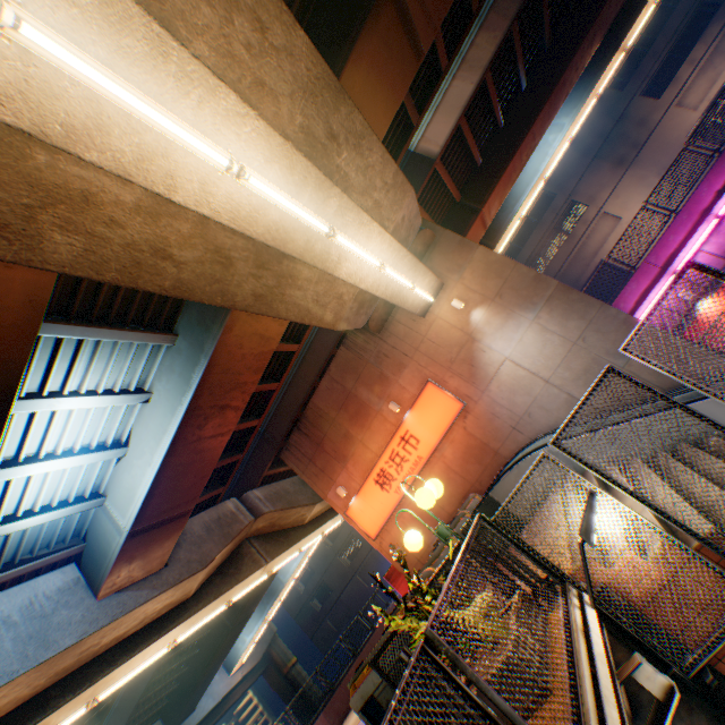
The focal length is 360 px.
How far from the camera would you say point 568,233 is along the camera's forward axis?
112 feet

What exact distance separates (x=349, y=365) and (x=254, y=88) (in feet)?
36.8

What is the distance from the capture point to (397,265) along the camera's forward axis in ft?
33.0

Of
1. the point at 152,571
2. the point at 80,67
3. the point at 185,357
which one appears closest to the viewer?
the point at 80,67

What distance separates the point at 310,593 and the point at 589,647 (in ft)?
163

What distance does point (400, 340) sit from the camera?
14586 mm

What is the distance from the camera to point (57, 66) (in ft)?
10.3

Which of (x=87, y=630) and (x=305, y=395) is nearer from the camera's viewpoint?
(x=87, y=630)

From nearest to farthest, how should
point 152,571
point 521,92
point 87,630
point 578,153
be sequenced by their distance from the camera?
point 87,630 → point 152,571 → point 521,92 → point 578,153

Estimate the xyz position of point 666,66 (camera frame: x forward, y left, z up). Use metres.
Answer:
(31.66, -26.56, 25.87)

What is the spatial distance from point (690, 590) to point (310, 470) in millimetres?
13825

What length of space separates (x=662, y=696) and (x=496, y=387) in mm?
9989

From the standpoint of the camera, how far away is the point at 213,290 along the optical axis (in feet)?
21.4

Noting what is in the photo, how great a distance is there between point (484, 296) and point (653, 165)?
3106 cm

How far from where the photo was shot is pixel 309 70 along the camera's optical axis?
222 inches

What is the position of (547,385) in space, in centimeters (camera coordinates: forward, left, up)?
(1222, -624, -78)

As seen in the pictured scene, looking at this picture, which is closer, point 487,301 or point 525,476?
point 525,476

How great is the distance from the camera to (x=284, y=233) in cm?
624

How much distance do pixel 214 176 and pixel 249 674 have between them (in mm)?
41202

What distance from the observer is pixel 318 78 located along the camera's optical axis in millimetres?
5832

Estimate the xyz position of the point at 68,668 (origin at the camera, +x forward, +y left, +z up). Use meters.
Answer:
(9.56, 7.75, -8.08)

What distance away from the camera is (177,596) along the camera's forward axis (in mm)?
12227

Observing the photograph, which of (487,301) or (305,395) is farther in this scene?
(305,395)
